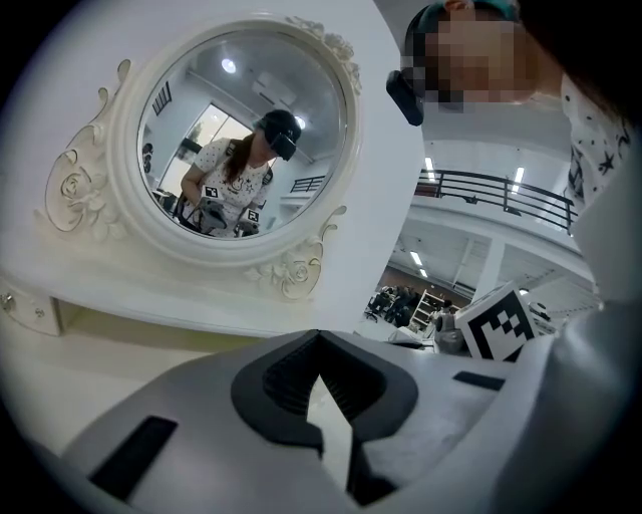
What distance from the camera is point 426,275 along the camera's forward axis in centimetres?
485.1

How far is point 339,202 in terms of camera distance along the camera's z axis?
398 millimetres

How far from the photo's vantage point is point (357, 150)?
1.232 feet

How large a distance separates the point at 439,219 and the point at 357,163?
2672 mm

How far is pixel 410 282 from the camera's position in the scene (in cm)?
513.2

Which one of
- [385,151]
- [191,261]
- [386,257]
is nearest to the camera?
[191,261]

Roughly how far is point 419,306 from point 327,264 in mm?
6023

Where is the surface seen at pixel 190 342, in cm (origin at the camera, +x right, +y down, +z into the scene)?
(-24.3, 16.1, 20.8)

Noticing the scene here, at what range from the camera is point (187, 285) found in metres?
0.234

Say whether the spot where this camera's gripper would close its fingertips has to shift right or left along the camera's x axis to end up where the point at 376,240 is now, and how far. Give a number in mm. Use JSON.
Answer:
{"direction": "right", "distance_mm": 247}

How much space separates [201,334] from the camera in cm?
24.2

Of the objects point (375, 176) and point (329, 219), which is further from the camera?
point (375, 176)

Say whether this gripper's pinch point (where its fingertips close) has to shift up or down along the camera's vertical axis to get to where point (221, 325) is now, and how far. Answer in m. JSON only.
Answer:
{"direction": "down", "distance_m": 0.051}

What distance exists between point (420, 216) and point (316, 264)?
9.239 feet

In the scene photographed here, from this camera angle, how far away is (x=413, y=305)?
4966 mm

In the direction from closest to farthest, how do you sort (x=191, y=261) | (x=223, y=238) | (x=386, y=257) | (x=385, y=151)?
(x=191, y=261)
(x=223, y=238)
(x=385, y=151)
(x=386, y=257)

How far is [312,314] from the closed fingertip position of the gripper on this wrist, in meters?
0.413

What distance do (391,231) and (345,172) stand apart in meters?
0.510

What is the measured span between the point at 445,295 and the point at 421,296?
889 mm

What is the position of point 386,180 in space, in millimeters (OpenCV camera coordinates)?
(275, -320, 564)

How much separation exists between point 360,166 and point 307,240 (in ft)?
0.964

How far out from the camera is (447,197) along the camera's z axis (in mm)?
2387

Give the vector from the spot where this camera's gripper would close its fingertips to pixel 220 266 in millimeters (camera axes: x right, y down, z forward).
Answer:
(-201, -35, 151)

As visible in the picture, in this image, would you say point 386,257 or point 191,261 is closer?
point 191,261

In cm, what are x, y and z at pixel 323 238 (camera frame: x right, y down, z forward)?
(0.8, -5.1, 41.5)

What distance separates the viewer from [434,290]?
4742 mm

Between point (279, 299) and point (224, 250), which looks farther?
point (279, 299)
